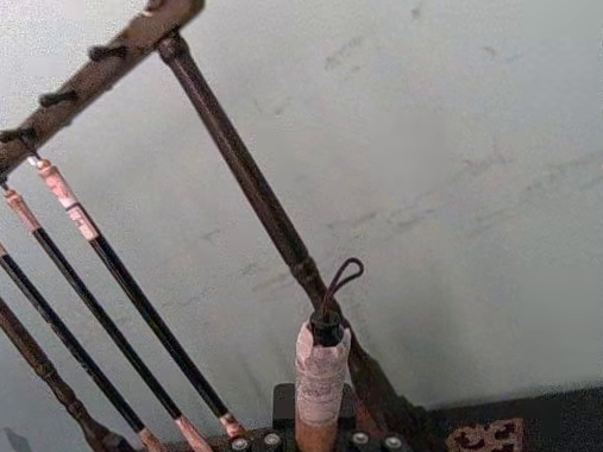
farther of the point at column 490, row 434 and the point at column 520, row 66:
The point at column 490, row 434.
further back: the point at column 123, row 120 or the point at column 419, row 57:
The point at column 123, row 120.
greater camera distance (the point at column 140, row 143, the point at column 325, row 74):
The point at column 140, row 143.
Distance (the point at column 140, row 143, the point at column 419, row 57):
8.9 inches.
